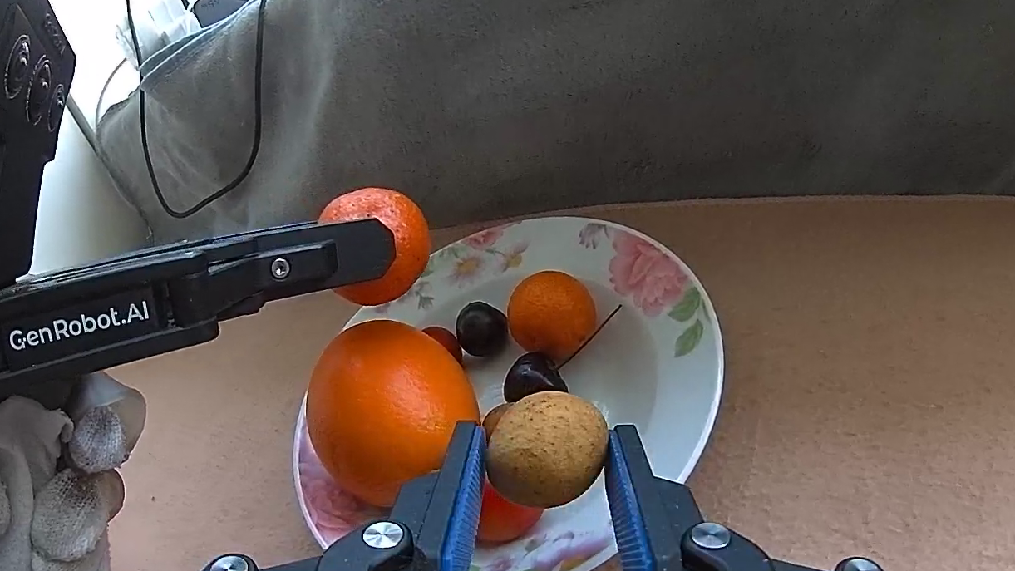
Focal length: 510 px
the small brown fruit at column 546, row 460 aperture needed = 0.03 meters
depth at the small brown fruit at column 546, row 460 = 0.11 meters
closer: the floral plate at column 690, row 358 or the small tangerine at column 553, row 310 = The floral plate
